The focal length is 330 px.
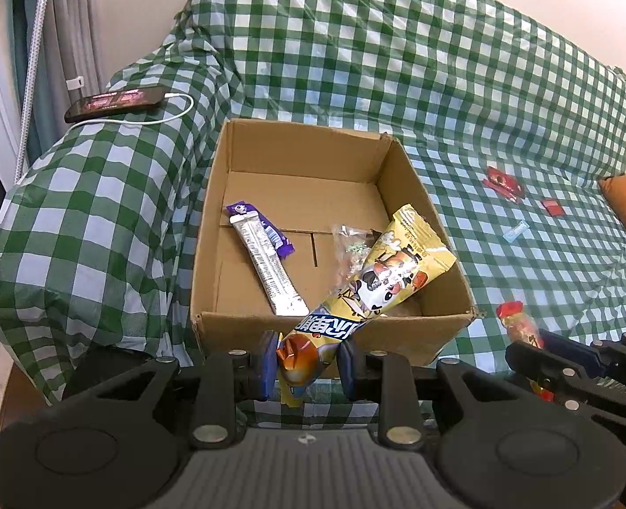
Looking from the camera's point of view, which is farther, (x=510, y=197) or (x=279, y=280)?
(x=510, y=197)

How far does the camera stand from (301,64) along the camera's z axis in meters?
0.669

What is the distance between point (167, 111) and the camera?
17.23 inches

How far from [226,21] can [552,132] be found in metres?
0.949

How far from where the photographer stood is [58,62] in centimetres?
55.0

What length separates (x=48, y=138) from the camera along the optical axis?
2.058ft

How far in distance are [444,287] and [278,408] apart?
0.812 ft

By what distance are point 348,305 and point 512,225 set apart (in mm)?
656

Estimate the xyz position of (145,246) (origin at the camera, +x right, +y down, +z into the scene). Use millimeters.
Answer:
(-196, -10, 350)

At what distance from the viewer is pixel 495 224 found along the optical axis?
2.030ft

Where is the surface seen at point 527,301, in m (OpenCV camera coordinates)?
(0.383, 0.083, 0.490)

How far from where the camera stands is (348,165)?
551 millimetres

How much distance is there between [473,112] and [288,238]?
639mm

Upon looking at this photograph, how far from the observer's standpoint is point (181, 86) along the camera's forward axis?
49.8 cm

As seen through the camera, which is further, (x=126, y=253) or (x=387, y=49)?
(x=387, y=49)

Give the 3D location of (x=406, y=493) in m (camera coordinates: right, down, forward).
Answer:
(0.016, 0.040, 0.042)

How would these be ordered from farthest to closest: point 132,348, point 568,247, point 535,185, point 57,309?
1. point 535,185
2. point 568,247
3. point 132,348
4. point 57,309

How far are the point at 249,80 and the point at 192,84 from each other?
20.0cm

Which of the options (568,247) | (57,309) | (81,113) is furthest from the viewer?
(568,247)

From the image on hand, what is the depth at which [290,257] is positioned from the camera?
0.445 meters

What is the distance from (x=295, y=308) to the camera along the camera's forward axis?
386 millimetres

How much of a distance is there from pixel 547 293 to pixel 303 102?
2.233ft

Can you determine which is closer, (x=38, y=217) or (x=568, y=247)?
(x=38, y=217)
